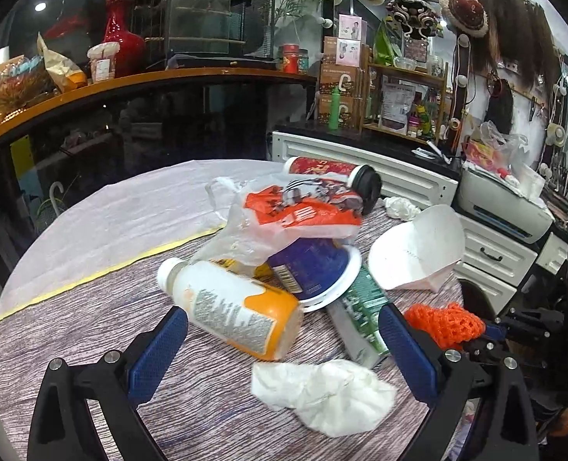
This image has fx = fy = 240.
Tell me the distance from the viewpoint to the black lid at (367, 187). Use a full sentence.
Measured from the camera, the black lid at (367, 187) is 0.358m away.
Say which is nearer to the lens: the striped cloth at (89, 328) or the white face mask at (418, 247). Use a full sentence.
From the camera's viewpoint, the closer of the striped cloth at (89, 328) and the white face mask at (418, 247) is the striped cloth.
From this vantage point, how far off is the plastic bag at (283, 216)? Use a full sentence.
From the viewpoint of this photo, the plastic bag at (283, 216) is 0.191m away.
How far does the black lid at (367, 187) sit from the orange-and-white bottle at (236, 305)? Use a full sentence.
The vector from the orange-and-white bottle at (236, 305) to the black lid at (367, 187) has a length of 0.281m.
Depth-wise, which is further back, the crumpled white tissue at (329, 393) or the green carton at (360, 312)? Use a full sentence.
As for the crumpled white tissue at (329, 393) and the green carton at (360, 312), the farther away is the green carton.
